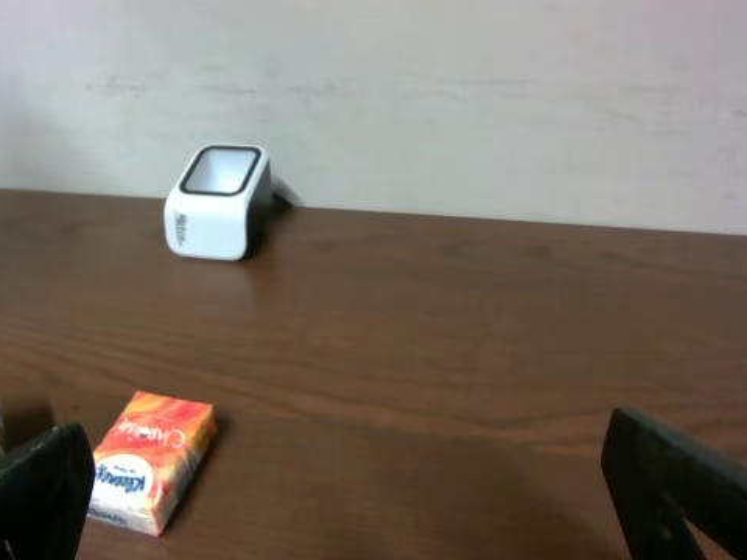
Is the orange box @ [151, 448] right of the gripper or left of it? left
So how far away from us is the orange box @ [151, 448] in this picture, in cm? Digits only. 27.3
